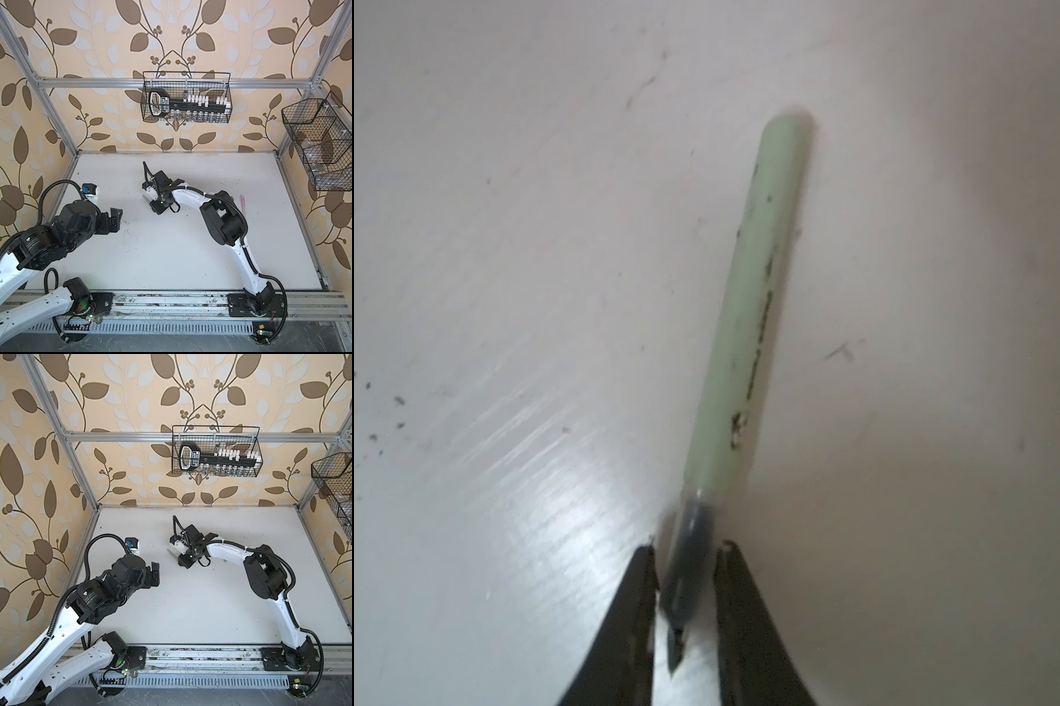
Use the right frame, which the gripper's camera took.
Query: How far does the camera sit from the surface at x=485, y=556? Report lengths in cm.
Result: 10.5 centimeters.
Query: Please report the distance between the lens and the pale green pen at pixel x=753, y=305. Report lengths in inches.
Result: 3.7 inches.
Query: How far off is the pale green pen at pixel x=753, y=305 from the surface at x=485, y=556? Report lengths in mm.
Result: 96 millimeters.
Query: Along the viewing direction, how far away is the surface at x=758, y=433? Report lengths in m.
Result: 0.098 meters.
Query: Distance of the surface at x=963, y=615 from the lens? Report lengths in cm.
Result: 9.5 centimeters.
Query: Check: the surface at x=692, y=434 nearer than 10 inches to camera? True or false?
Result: True.
